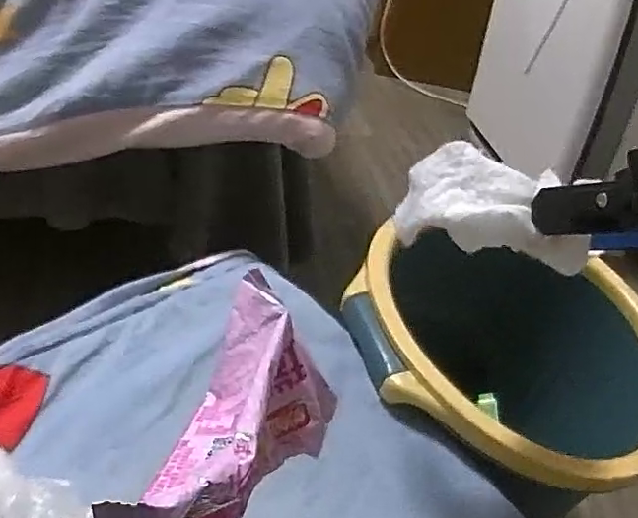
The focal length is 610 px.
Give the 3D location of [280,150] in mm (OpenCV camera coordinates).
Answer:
(-32, -101, 558)

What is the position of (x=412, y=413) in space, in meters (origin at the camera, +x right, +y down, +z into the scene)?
(0.057, 0.087, 0.349)

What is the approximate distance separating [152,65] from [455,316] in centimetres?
33.1

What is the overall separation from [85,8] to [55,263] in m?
0.401

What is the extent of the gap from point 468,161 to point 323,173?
2.604ft

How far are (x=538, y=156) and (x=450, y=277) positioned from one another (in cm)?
61.0

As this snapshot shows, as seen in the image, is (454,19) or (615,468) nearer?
(615,468)

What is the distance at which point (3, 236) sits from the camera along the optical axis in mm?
736

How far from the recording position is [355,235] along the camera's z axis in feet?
2.983

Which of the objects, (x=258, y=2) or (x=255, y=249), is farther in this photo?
(x=255, y=249)

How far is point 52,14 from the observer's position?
0.416 metres

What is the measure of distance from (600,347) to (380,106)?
36.94 inches

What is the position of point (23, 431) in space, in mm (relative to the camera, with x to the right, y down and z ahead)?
(-154, 89, 282)

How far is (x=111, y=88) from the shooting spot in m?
0.400

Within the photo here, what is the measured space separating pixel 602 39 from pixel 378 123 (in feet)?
1.775

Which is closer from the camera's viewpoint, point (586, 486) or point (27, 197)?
point (586, 486)

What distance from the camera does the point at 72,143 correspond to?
41.9 centimetres

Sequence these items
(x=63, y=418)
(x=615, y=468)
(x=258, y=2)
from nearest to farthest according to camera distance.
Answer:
(x=63, y=418) < (x=615, y=468) < (x=258, y=2)

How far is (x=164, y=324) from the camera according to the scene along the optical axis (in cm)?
36.0

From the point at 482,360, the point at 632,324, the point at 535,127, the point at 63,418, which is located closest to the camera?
the point at 63,418

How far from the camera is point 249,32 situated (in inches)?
15.36

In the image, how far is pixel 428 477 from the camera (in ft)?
1.045

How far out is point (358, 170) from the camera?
106.8 cm
